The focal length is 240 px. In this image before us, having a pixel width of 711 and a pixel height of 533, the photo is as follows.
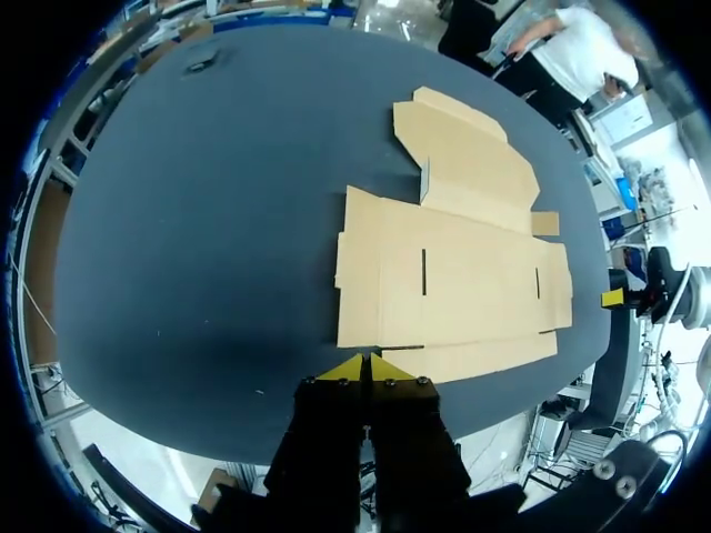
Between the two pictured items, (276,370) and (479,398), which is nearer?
(276,370)

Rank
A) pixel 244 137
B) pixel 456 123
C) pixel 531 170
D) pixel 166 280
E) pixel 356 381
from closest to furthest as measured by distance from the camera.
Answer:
pixel 356 381 → pixel 166 280 → pixel 244 137 → pixel 456 123 → pixel 531 170

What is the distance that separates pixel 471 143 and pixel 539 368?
341 millimetres

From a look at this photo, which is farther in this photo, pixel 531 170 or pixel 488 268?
pixel 531 170

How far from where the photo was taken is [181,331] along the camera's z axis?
152mm

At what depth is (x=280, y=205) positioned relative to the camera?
19.3 cm

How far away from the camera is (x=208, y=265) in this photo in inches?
6.62

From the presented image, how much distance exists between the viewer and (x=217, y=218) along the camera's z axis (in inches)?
6.92

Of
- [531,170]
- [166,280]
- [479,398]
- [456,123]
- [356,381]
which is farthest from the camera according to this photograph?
[531,170]

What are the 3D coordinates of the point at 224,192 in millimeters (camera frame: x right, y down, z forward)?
(-131, -76, 181)

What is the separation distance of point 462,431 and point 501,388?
0.07 m

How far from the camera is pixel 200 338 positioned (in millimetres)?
157

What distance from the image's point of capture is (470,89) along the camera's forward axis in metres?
0.32

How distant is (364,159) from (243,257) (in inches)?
6.04

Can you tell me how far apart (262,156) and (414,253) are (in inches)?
7.10

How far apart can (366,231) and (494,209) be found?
0.18 m

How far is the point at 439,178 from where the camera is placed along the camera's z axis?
243 mm

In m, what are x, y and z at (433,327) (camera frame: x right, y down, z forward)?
(0.065, 0.050, 0.213)

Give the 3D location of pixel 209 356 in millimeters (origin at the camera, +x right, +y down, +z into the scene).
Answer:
(-132, 70, 157)

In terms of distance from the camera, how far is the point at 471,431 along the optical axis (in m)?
0.21

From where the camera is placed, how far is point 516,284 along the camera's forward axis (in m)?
0.25

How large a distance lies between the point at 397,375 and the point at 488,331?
19.3 centimetres
